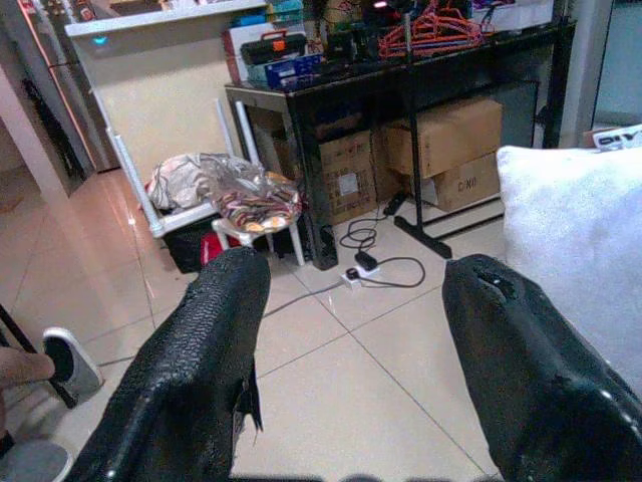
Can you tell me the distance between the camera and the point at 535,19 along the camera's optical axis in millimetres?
1602

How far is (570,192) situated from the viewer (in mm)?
317

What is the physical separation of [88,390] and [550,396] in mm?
1406

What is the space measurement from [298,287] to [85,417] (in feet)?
2.44

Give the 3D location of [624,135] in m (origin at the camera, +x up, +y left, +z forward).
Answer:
(0.080, -0.233, 0.320)

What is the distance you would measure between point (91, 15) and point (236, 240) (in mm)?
984

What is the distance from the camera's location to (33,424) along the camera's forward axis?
1.16 metres

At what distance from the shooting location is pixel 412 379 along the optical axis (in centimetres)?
108.0

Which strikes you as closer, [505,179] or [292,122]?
[505,179]

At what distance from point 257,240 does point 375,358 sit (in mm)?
774

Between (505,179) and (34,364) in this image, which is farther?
(34,364)

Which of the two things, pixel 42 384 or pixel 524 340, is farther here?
pixel 42 384

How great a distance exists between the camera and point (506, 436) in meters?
0.07

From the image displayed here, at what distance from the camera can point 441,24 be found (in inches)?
51.80

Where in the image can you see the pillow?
[577,230]

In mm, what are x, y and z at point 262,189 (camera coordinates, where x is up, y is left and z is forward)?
(162, 206, 1354)

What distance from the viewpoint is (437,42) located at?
1.34 metres

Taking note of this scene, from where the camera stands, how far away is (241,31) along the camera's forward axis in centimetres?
158.8
